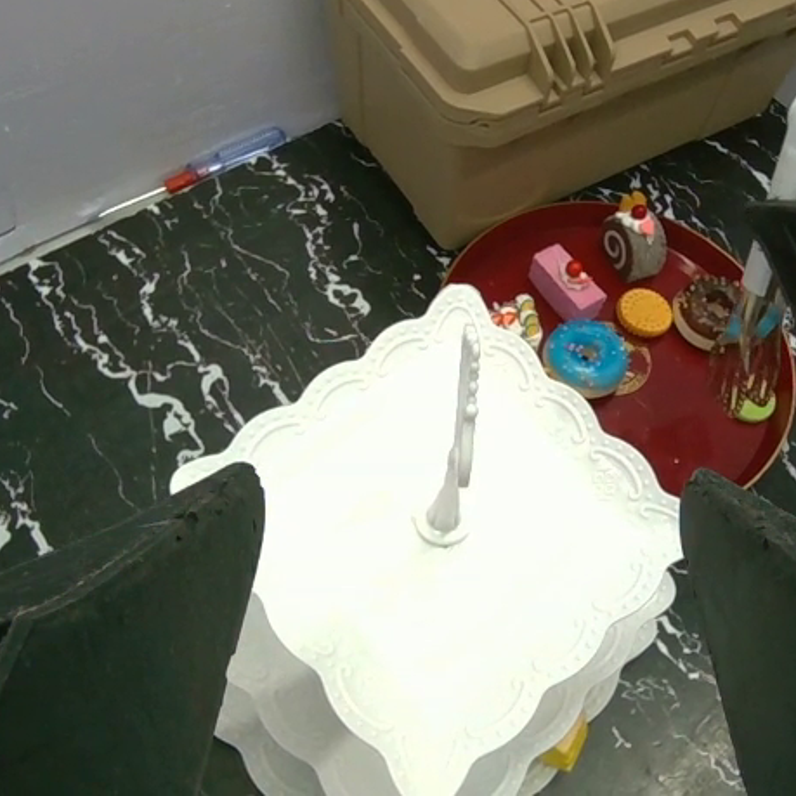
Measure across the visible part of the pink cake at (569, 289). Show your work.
True span ≈ 7.1 cm
Edges: (537, 253), (594, 316)
Apparent span = √((594 - 537)² + (316 - 253)²) = 85 px
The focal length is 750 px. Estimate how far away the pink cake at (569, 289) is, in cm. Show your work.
Depth = focal length · true span / apparent span = 750 · 7.1 / 85 = 62.6 cm
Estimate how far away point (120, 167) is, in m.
0.64
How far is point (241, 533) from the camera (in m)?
0.14
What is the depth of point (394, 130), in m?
0.62
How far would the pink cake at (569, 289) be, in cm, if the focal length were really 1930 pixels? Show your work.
Depth = focal length · true span / apparent span = 1930 · 7.1 / 85 = 161.2 cm
